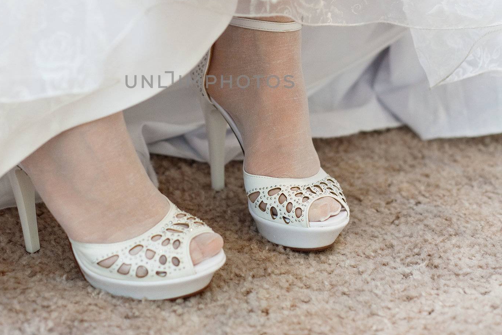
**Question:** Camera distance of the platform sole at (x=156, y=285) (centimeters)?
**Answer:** 78.1 cm

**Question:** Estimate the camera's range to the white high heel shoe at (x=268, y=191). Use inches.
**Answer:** 34.8 in

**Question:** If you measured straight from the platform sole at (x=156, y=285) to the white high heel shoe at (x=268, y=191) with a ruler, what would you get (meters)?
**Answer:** 0.164 m

